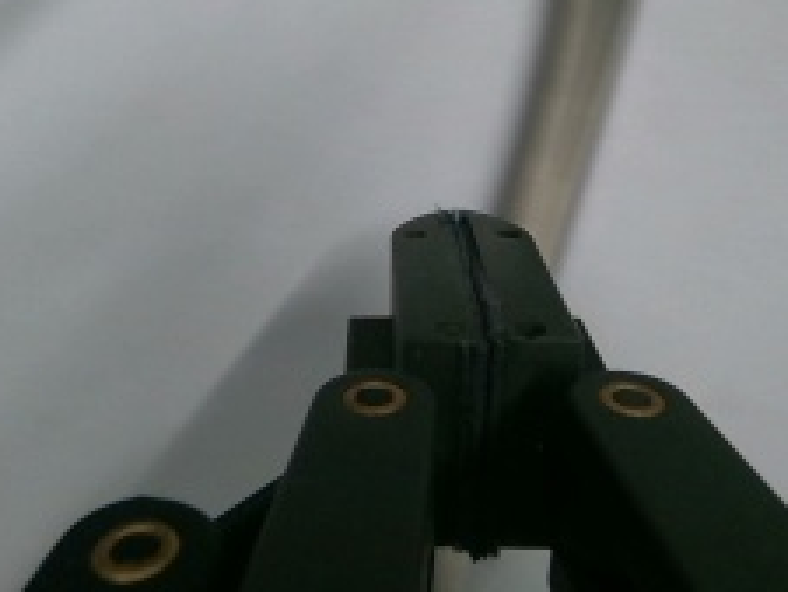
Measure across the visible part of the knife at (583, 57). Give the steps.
True span ≈ 1.5 cm
Opposite edges: (542, 49), (621, 65)
Span in the image = √((621 - 542)² + (65 - 49)²) = 81 px
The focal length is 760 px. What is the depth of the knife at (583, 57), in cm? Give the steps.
Depth = focal length × true span / span in the image = 760 × 1.5 / 81 = 14.1 cm
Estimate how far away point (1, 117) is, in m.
0.127
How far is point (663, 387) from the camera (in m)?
0.071
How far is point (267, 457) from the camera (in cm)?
11.1
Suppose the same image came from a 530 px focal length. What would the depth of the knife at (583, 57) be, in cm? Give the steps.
Depth = focal length × true span / span in the image = 530 × 1.5 / 81 = 9.8 cm
